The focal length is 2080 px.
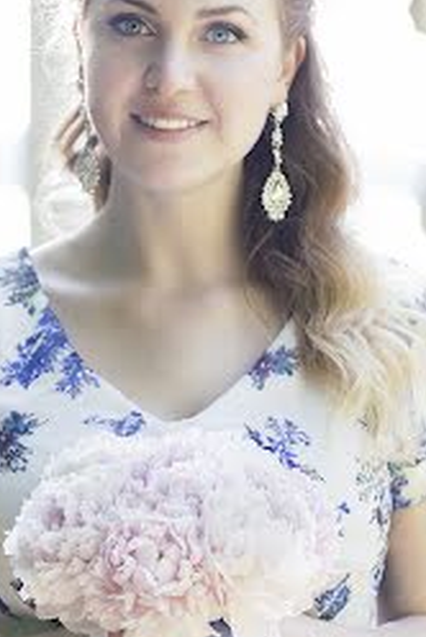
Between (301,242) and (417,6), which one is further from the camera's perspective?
(417,6)

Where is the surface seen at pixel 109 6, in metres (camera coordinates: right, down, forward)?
(-0.11, -0.32, 2.18)

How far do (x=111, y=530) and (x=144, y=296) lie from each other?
1.75ft

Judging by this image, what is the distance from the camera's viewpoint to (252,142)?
2.27 m

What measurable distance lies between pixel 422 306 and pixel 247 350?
0.21 metres

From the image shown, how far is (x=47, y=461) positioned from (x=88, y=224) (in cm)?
40

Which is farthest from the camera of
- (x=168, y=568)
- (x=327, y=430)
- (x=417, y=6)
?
(x=417, y=6)

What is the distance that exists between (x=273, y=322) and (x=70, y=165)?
0.42 m

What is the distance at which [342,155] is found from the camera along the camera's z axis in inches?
97.0

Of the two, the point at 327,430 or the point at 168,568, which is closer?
the point at 168,568

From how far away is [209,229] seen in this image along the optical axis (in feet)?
7.72

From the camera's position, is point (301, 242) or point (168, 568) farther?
point (301, 242)

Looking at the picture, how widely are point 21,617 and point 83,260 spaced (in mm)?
427

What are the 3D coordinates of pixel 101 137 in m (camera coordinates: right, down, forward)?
(-0.12, -0.19, 2.22)

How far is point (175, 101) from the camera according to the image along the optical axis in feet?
7.04

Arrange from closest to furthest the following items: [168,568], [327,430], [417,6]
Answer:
[168,568] → [327,430] → [417,6]

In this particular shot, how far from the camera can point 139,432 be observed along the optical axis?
215 cm

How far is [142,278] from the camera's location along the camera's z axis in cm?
234

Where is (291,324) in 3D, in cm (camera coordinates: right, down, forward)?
(9, 1, 231)

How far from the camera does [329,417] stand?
7.32ft

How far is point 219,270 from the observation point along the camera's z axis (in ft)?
7.77

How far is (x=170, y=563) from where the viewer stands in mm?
1815

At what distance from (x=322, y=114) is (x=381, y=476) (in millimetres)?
464
